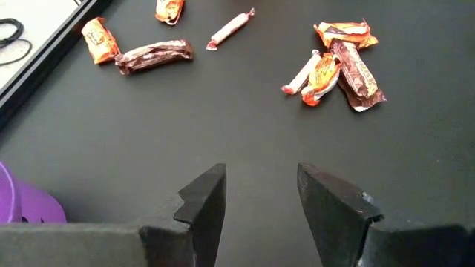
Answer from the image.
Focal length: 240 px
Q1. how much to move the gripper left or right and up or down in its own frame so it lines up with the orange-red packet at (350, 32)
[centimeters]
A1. Move 13.3 centimeters right and 7.6 centimeters up.

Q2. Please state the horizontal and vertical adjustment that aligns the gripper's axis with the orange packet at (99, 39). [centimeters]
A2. The gripper should go 20.0 centimeters left and 6.8 centimeters up.

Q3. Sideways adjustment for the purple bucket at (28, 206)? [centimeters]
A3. I'd say 17.5 centimeters left.

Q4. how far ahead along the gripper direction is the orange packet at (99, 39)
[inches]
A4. Still 9.9 inches.

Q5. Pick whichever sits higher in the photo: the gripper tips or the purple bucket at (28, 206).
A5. The gripper tips are higher in the photo.

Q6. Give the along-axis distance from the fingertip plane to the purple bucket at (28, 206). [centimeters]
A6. 5.9 centimeters or so.

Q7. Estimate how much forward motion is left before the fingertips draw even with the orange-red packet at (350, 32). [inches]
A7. Around 9.4 inches forward.

